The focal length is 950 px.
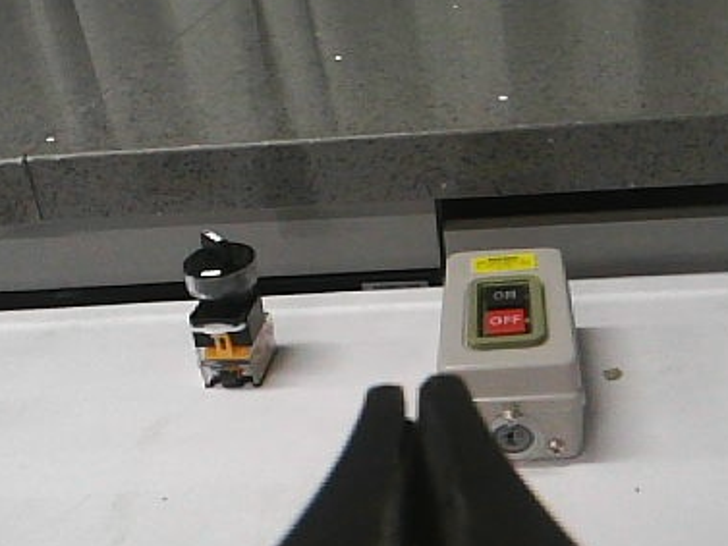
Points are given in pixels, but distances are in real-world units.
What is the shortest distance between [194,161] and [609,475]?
26.8 cm

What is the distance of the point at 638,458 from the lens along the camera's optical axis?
392mm

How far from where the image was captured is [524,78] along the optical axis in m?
0.556

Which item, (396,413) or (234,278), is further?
(234,278)

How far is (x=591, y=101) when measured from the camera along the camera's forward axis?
0.501 metres

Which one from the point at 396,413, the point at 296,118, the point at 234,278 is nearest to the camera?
the point at 396,413

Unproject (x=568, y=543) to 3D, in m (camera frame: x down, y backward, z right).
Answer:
(0.022, -0.080, 0.017)

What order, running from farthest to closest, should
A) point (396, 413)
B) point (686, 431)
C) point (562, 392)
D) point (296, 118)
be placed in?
point (296, 118), point (686, 431), point (562, 392), point (396, 413)

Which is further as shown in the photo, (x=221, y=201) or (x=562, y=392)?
(x=221, y=201)

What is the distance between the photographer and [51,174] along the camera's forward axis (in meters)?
0.528

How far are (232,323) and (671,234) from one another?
0.785 ft

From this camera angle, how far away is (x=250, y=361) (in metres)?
0.468

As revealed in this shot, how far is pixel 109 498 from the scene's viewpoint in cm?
41.7

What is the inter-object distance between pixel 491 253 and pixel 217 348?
5.48 inches

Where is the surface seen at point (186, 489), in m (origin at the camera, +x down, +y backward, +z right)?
(0.090, -0.416, -0.074)

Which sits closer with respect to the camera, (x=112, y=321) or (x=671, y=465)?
(x=671, y=465)

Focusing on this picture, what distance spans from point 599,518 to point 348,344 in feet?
0.565

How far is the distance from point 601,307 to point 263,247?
0.628ft

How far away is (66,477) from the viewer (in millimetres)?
434

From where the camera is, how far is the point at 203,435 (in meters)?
0.446

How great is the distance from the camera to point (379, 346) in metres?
0.492

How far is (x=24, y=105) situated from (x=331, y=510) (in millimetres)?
597

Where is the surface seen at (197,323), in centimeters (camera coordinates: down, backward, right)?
(2.3, -45.6, -7.8)
